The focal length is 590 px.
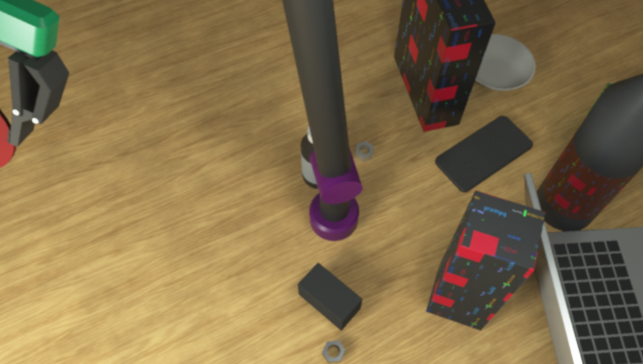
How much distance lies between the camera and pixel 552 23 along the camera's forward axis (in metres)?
1.035

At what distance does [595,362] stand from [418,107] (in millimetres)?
437

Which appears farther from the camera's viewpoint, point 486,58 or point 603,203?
point 486,58

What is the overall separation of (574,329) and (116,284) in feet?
2.001

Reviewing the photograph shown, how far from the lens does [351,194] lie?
0.726m

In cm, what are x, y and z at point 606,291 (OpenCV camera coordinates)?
(38.4, 14.7, 78.0)

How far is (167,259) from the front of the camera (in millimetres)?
817

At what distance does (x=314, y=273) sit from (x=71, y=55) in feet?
1.875

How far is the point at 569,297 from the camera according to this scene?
2.543 ft

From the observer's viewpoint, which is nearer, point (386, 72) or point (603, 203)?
point (603, 203)

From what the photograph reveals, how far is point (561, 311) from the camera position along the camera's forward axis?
590 mm

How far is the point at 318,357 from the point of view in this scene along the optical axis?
2.463 ft

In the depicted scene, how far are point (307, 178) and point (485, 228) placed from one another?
323mm

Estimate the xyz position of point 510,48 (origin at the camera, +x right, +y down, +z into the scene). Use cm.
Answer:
(31.9, -22.4, 98.3)

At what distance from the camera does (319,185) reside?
28.09 inches

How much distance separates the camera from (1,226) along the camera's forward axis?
0.842 m

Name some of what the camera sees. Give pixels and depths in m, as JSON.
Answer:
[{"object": "bottle", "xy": [613, 144], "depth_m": 0.655}, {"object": "phone", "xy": [483, 153], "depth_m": 0.892}, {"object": "box", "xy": [486, 259], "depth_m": 0.590}, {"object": "nut", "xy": [333, 345], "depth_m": 0.748}]
